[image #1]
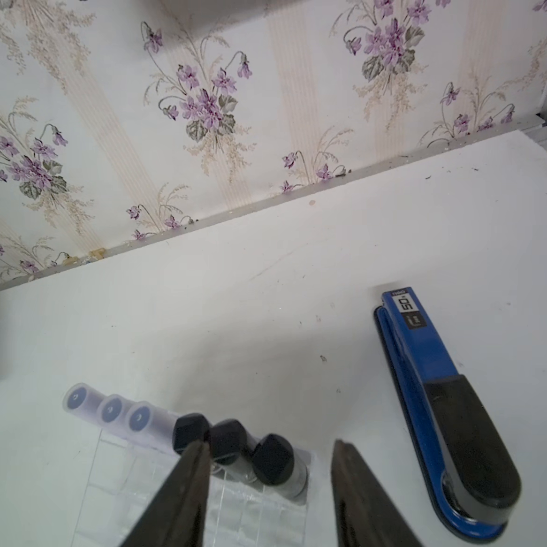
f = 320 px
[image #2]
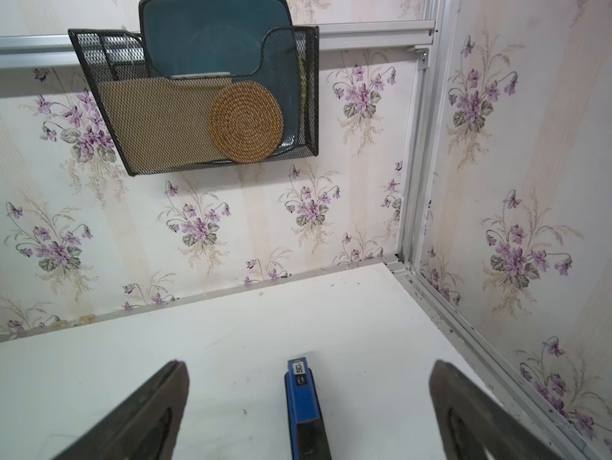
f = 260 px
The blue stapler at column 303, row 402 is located 0.214 metres from the end effector's fingertips.
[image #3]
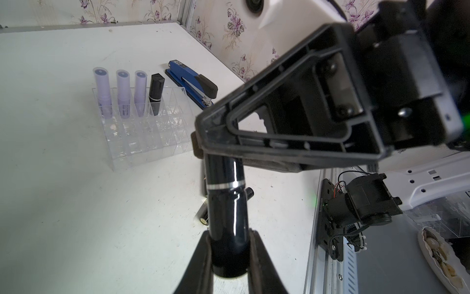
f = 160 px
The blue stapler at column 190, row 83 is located 0.399 metres from the end effector's fingertips.
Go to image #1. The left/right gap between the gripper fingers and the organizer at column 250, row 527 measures 0.011 metres left.
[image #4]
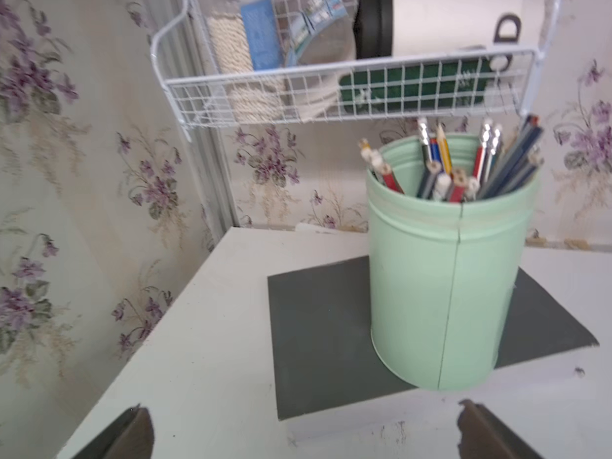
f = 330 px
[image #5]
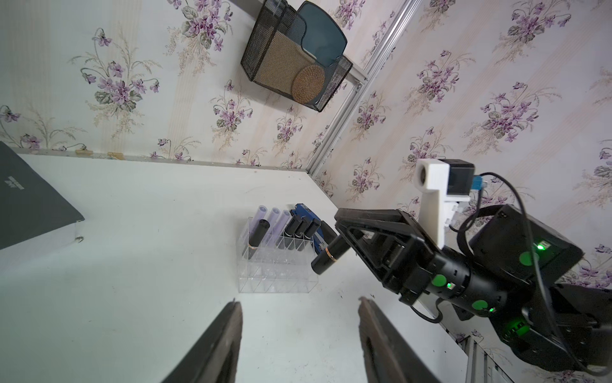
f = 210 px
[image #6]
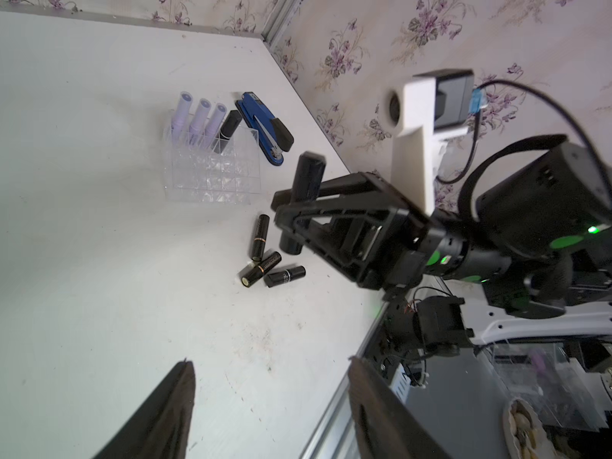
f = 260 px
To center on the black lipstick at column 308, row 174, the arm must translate right.
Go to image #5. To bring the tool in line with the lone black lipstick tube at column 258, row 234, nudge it left.
